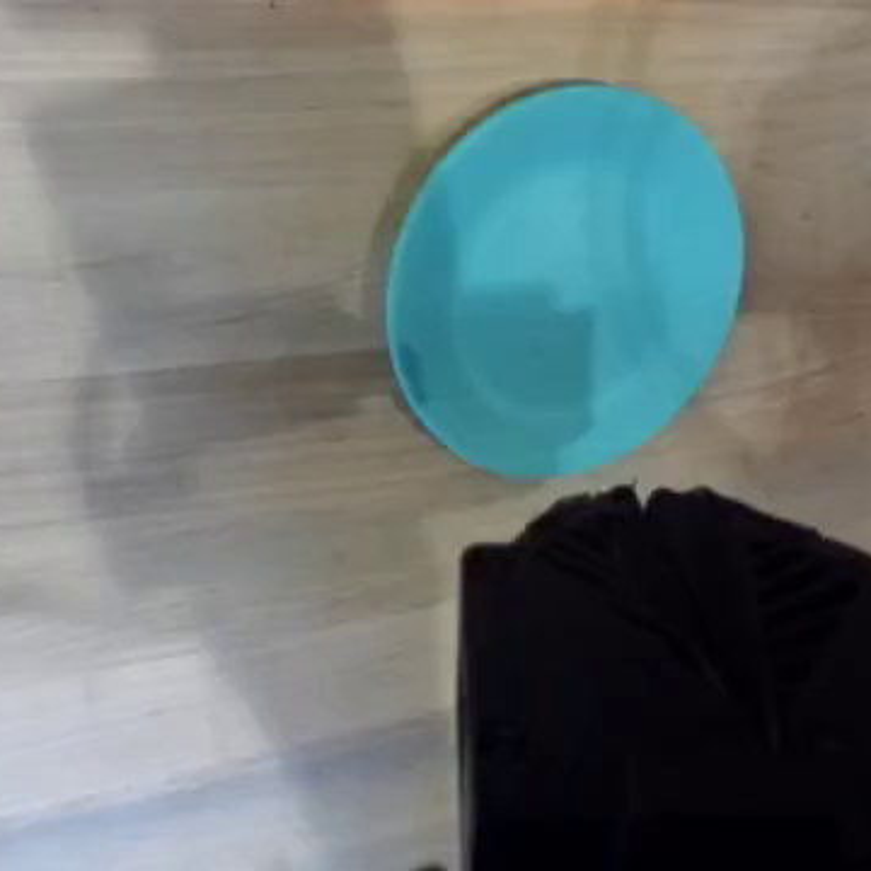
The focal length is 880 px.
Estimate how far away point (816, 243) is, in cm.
29.2
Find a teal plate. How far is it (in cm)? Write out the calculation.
Position in the image: (569, 245)
Endpoints: (422, 422), (702, 141)
Size in the image = sqrt((702 - 422)^2 + (422 - 141)^2) = 397 px
True size: about 11.4 cm
Depth = focal length * true size / size in the image = 880 * 11.4 / 397 = 25.3 cm
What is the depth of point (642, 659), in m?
0.138
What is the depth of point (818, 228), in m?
0.290
